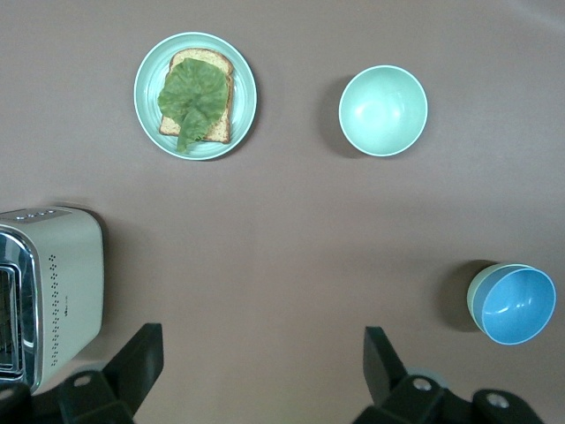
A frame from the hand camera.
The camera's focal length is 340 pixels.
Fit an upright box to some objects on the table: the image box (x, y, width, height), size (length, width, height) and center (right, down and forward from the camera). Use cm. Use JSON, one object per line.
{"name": "mint green plate", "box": [134, 32, 123, 128], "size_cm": [19.5, 19.5, 2.0], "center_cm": [-14.2, -18.8, 56.6]}

